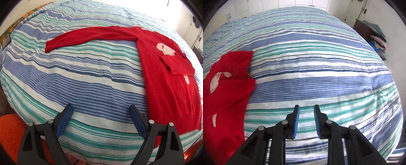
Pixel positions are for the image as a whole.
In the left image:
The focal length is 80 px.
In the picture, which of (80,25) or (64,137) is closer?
(64,137)

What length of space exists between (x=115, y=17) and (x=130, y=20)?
0.099m

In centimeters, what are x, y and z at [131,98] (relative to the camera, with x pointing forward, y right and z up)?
(12.0, 5.0, -2.4)

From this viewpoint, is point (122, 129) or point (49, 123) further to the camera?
point (122, 129)

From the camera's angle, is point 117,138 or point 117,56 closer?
point 117,138

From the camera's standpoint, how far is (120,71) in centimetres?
14.7

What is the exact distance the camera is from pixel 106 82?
5.24 inches

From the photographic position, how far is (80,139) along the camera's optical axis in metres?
0.080

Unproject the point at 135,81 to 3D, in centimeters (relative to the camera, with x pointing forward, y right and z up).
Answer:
(13.6, 6.6, 0.4)

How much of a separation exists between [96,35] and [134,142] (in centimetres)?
27.4

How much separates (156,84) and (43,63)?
0.271 metres

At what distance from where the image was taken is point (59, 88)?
119 millimetres

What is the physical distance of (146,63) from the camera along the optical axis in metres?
0.159

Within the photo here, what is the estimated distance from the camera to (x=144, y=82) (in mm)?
135

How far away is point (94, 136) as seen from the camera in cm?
8.6

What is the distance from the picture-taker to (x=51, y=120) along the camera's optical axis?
0.213 feet

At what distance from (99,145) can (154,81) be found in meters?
0.152
